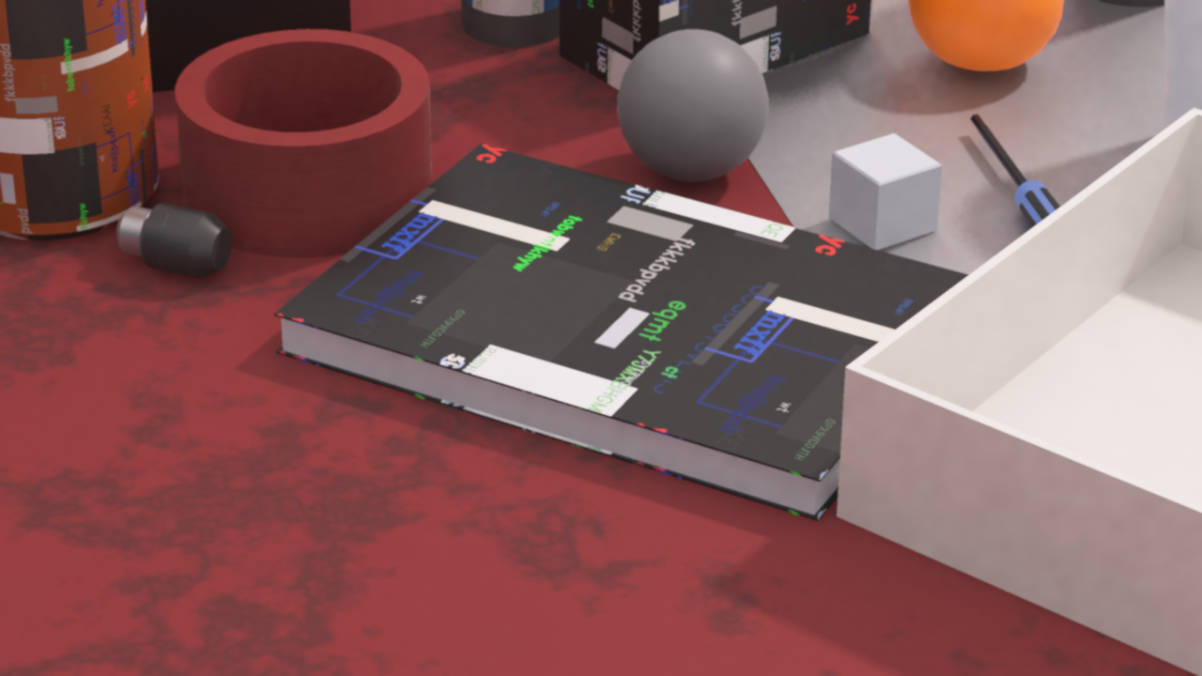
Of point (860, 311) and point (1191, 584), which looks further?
point (860, 311)

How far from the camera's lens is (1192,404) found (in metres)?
1.057

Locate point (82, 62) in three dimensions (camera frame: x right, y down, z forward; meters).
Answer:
(-0.191, -0.101, 1.115)

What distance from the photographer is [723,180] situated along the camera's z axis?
3.930 feet

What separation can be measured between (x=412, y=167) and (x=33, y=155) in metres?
0.142

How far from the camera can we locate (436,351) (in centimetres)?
105.7

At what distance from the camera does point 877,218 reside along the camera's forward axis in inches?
44.98

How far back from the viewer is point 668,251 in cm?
111.7

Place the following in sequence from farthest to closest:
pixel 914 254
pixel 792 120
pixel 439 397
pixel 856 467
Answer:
pixel 792 120
pixel 914 254
pixel 439 397
pixel 856 467

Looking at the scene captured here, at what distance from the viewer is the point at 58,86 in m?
1.115

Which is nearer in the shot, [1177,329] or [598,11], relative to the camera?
[1177,329]

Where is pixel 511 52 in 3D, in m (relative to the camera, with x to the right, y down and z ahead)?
(-0.038, -0.122, 1.292)

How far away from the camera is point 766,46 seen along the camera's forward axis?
1.269 metres

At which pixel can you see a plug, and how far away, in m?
(176, 239), 1.117 m

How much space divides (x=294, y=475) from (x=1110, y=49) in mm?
456

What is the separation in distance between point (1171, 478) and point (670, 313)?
18.6 cm

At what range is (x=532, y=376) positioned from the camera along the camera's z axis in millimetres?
1044

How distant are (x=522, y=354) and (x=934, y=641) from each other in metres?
0.192
